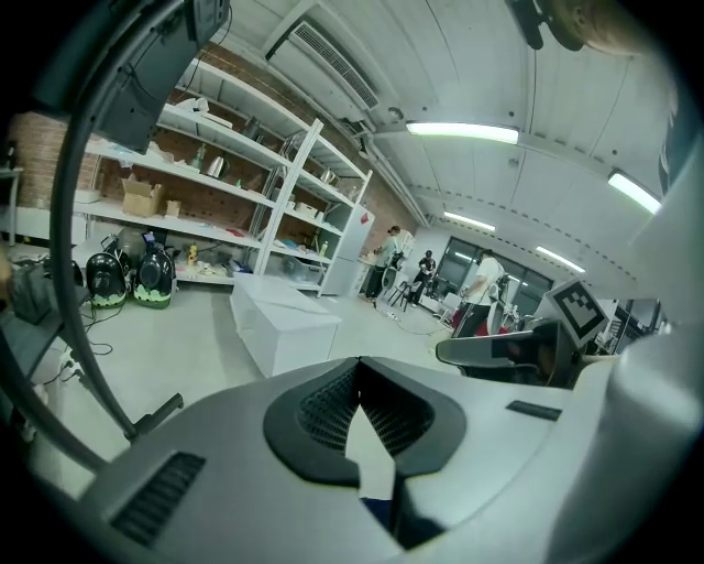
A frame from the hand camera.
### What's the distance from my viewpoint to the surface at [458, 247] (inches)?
187.0 inches

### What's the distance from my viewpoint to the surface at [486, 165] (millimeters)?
1858 millimeters

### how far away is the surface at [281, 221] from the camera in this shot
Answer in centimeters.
222.3 centimeters

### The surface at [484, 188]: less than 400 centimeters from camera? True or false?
true

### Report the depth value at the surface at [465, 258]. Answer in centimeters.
460.5 centimeters

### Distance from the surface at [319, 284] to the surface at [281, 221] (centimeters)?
108.3 centimeters

